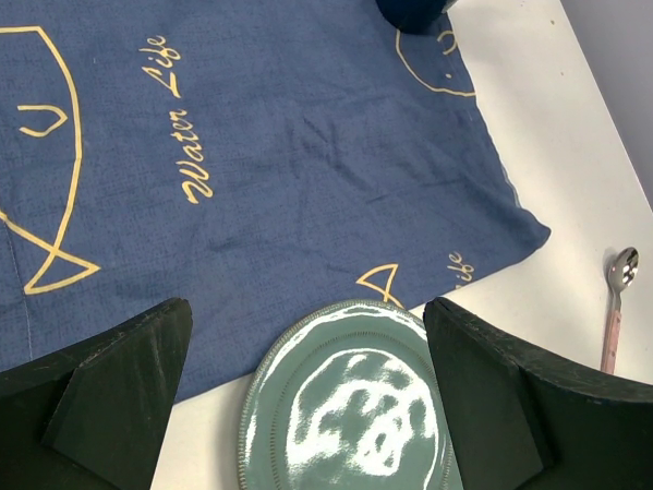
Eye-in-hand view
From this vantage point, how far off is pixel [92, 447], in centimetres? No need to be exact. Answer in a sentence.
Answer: Pixel [92, 447] has a depth from the camera of 9 cm.
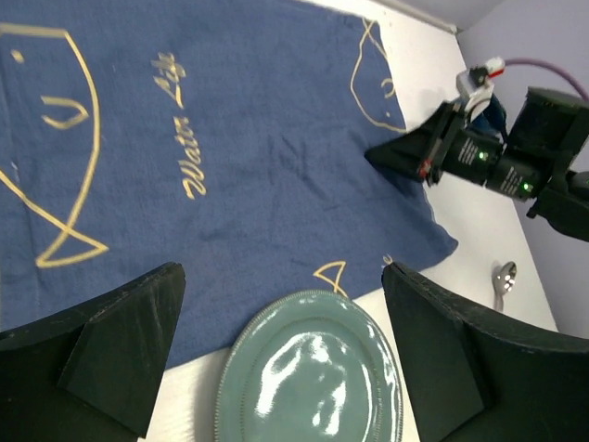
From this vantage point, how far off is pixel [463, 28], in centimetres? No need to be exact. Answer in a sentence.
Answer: Pixel [463, 28] has a depth from the camera of 84 cm.
